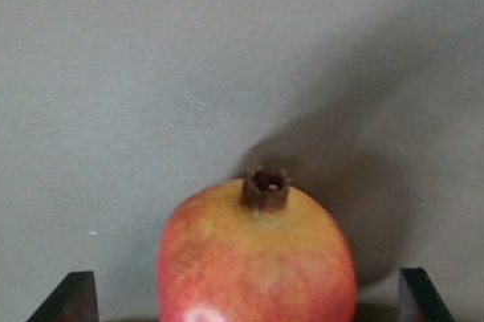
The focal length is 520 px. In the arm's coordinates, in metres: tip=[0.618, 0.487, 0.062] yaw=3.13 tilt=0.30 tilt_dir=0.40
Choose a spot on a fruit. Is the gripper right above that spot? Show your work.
Fruit: pixel (255, 264)
Where the gripper would land: (249, 280)
Error right in the picture ~ 0.001 m
Error up in the picture ~ 0.003 m
Picture right, in the arm's axes = (cos(yaw), sin(yaw)) = (cos(3.13), sin(3.13)) = (-1.000, 0.012)
Picture up, in the arm's axes = (-sin(yaw), cos(yaw)) = (-0.012, -1.000)
Move = error right * picture right + error up * picture up = 0.001 * (-1.000, 0.012) + 0.003 * (-0.012, -1.000) = (-0.001, -0.003) m
Goal = tip + move = (0.618, 0.487) + (-0.001, -0.003) = (0.617, 0.484) m
Length of the move = sqrt((-0.001)**2 + (-0.003)**2) = 0.003 m
Lined up (within 0.02 m)? 0.003 < 0.02, so yes
